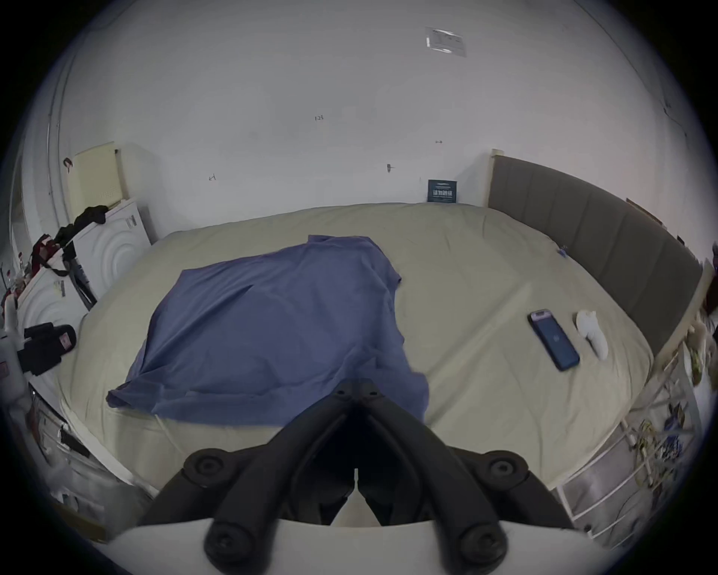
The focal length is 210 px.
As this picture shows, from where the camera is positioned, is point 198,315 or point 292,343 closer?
point 292,343

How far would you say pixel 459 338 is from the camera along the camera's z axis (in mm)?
341

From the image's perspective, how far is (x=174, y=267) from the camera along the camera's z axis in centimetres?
60.1

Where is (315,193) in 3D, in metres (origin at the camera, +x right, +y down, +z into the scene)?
(-0.232, -0.499, 1.039)

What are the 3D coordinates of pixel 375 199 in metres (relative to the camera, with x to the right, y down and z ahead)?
(0.088, -0.480, 1.084)

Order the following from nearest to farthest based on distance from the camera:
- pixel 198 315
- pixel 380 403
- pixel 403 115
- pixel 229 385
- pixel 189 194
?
pixel 380 403 < pixel 229 385 < pixel 198 315 < pixel 403 115 < pixel 189 194

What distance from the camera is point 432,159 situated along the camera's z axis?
959mm

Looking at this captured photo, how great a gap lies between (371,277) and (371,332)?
14.9 centimetres

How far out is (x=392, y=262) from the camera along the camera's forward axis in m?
0.54

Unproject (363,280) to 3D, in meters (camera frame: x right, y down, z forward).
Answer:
(0.010, -0.016, 0.462)

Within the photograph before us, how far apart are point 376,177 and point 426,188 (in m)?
0.29

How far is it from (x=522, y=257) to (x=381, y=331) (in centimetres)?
52.9

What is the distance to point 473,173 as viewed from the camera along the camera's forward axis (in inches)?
39.42

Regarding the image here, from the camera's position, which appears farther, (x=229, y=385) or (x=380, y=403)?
(x=229, y=385)

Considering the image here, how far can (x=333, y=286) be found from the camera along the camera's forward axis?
1.498 ft

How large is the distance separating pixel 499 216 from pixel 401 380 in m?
0.95

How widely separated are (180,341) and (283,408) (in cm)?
28.9

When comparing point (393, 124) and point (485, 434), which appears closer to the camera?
point (485, 434)

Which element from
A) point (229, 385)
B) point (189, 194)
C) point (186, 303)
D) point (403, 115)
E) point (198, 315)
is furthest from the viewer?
point (189, 194)

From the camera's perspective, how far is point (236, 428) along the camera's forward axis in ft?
0.73

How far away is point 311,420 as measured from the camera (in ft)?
0.23

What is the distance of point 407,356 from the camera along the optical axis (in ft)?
1.06

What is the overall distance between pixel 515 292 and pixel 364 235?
0.48 m
